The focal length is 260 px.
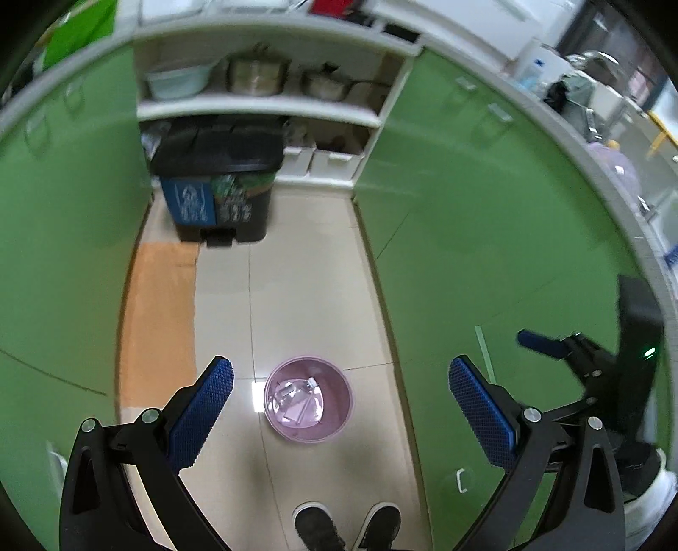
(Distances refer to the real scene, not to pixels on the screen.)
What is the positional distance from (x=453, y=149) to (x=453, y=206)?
148 mm

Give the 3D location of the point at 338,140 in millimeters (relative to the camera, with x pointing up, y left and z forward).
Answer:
(712, 15, 1123)

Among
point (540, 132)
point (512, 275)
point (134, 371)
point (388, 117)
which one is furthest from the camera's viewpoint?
point (388, 117)

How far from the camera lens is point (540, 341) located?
19.3 centimetres

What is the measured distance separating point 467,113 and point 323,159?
2.172 feet

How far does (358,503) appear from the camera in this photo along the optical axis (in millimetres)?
604

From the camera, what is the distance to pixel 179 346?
0.692 m

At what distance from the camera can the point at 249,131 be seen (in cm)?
70.2

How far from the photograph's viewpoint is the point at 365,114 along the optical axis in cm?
86.5

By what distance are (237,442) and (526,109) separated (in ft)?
3.473

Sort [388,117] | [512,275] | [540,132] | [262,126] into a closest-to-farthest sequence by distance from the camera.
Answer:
[540,132], [512,275], [262,126], [388,117]

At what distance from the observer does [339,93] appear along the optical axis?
0.822 metres

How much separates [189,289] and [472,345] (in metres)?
0.870

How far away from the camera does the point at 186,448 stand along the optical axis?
2.50 inches

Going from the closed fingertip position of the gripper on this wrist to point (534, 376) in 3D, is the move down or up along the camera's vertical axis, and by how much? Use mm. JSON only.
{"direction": "down", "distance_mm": 126}

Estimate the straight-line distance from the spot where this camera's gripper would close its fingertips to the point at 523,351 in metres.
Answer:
0.432

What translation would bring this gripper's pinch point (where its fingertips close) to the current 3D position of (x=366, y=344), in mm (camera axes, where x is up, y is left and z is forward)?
(-164, -86, 754)

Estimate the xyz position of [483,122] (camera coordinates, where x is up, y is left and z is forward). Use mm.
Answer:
(356, -306, 417)

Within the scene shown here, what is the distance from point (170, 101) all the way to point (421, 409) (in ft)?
4.483

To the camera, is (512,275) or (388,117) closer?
(512,275)

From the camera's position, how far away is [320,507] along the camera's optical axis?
1.859 ft

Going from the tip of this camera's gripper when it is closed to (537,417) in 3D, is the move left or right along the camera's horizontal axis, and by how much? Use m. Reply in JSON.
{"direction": "right", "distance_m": 0.065}

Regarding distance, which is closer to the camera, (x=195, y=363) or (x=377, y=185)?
(x=195, y=363)

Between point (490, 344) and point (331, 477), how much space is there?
1.942 ft

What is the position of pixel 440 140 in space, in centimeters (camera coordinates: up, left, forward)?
(38.4, -25.9, 56.6)

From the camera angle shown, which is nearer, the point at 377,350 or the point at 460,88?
the point at 460,88

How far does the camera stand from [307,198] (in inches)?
44.67
